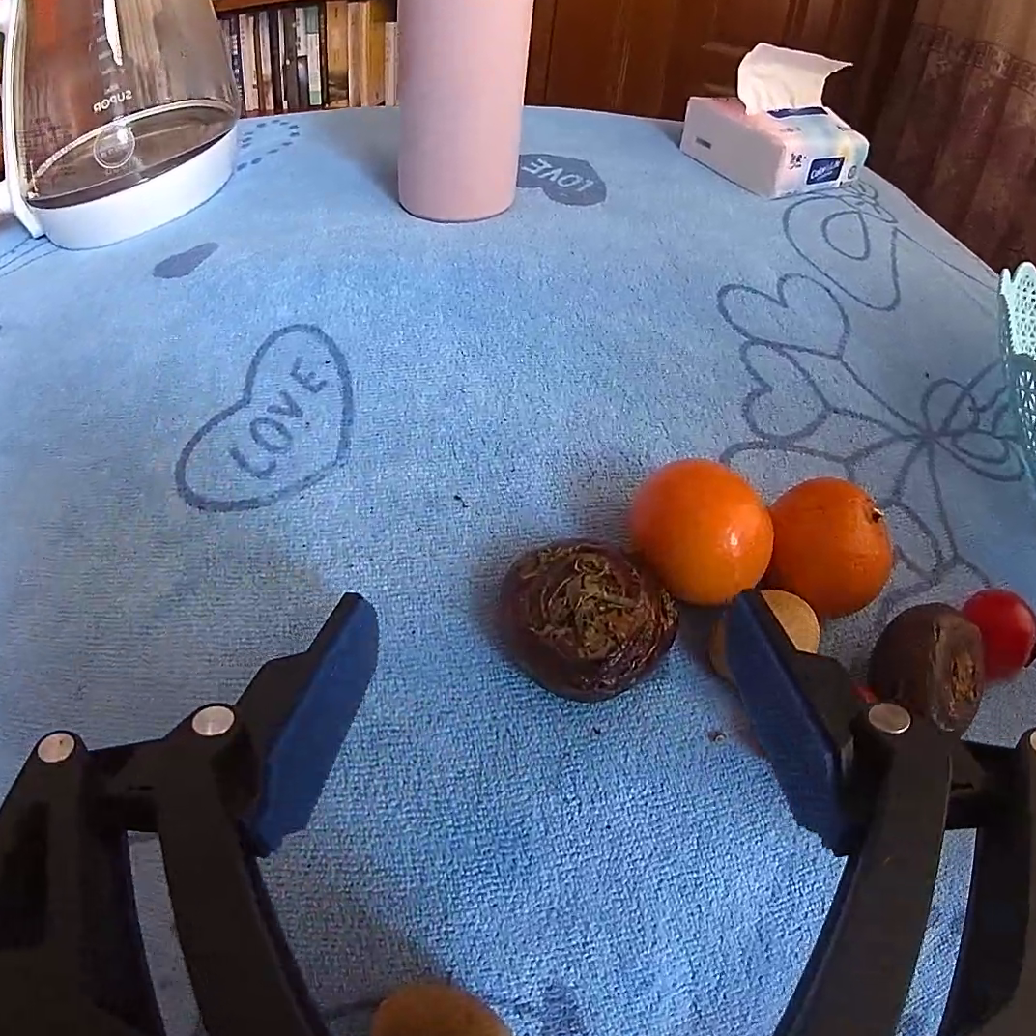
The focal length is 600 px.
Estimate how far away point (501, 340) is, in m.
0.219
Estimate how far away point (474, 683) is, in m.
0.133
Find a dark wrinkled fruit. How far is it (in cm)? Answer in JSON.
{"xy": [590, 631], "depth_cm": 12.5}
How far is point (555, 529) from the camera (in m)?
0.167
